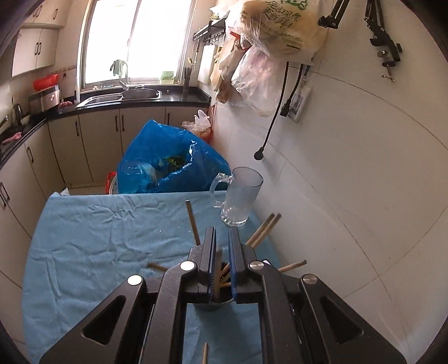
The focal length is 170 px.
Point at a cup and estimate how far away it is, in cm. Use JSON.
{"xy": [245, 182], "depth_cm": 40.9}
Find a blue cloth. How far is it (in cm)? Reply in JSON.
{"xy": [89, 243], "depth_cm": 32.0}
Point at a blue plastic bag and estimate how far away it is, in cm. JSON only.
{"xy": [151, 167], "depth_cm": 69.4}
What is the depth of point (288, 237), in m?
0.539
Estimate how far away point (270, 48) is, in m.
0.333
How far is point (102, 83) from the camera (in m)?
1.251
